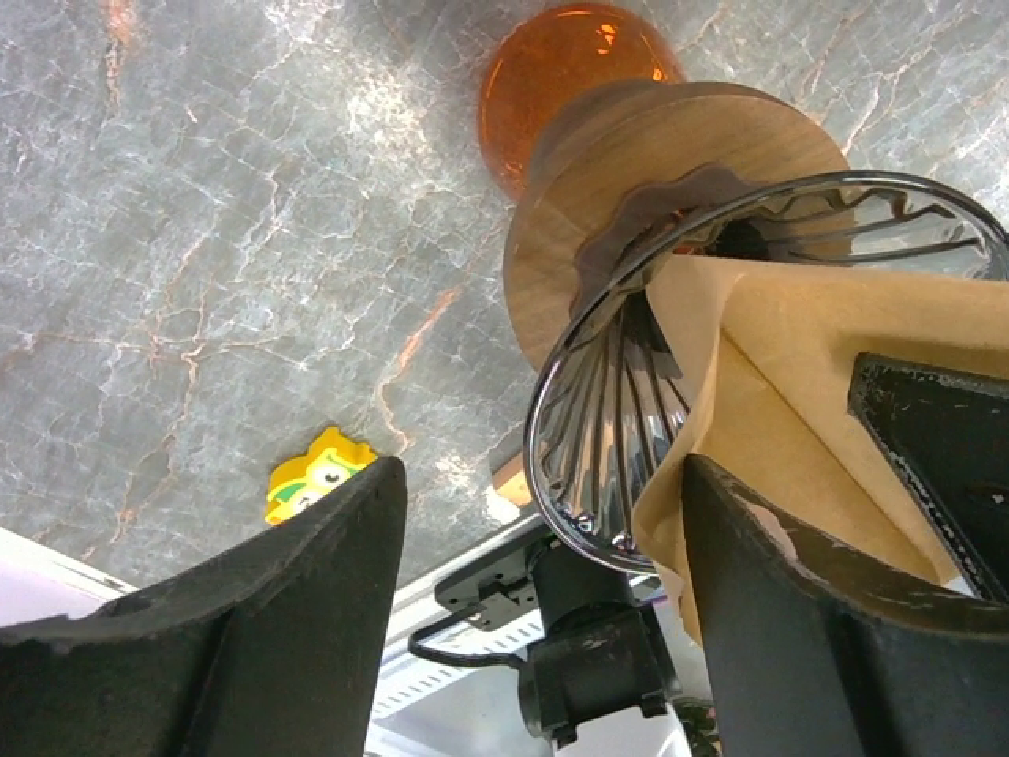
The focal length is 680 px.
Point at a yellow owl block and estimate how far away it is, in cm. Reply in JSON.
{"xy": [305, 480], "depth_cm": 37.5}
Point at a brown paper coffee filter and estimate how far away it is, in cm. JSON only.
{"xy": [773, 385], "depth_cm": 15.7}
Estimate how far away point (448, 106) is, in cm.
28.3
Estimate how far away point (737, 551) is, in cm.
10.3
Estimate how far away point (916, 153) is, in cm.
33.9
